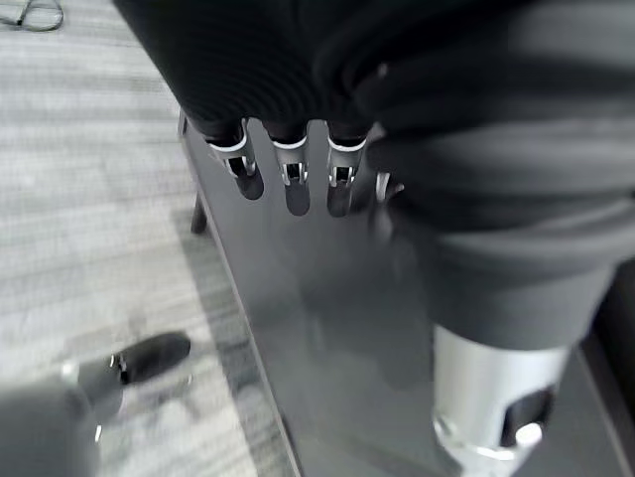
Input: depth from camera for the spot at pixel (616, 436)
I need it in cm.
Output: 11.9 centimeters.
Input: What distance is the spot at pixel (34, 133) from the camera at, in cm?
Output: It's roughly 57.7 centimeters from the lens.
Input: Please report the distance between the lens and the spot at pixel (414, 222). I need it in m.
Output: Around 0.068 meters.
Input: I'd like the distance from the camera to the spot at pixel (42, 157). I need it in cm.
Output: 57.1 centimeters or so.
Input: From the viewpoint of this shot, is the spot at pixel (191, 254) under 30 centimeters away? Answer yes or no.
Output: no
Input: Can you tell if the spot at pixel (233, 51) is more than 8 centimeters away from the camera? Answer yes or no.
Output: no
